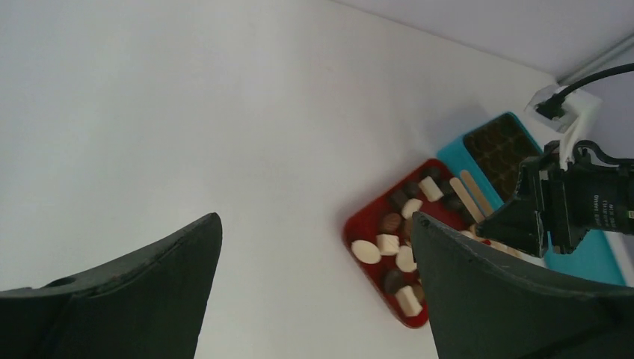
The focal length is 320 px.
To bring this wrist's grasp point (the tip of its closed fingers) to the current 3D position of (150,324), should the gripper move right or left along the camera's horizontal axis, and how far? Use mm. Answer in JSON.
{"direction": "left", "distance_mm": 43}

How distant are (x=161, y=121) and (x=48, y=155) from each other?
0.12 m

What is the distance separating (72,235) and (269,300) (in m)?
0.21

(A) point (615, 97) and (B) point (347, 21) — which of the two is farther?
(A) point (615, 97)

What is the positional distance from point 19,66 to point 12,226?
189 millimetres

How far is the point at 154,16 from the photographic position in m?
0.45

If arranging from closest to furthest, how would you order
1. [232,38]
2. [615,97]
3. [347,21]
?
[232,38], [347,21], [615,97]

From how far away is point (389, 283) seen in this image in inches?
16.08

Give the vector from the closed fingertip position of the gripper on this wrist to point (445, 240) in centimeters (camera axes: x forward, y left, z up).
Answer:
(-4.1, -4.4, -0.2)

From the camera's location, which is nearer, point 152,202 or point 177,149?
point 152,202

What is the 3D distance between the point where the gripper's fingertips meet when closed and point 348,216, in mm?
301

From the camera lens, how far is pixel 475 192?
505 mm

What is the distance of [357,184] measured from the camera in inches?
18.58

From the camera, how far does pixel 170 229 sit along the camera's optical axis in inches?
14.06

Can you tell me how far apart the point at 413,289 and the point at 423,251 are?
0.32 m

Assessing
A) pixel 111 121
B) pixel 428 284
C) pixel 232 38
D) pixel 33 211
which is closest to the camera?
pixel 428 284

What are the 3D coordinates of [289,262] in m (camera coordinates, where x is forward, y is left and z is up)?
(0.392, 0.035, -0.099)

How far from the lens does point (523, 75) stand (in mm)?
763

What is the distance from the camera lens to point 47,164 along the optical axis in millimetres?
338

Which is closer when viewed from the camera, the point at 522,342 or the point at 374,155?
the point at 522,342

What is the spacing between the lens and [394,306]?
15.99 inches

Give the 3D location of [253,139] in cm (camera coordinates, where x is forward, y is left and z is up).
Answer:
(43.6, 8.8, 5.6)

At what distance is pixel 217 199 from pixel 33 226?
6.97 inches

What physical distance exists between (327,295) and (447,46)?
58.8 centimetres

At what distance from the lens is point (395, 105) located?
22.13 inches

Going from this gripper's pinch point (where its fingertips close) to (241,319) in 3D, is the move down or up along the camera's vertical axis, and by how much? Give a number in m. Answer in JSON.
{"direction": "down", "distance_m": 0.134}

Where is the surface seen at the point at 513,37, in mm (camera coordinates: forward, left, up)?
(716, -438, 323)
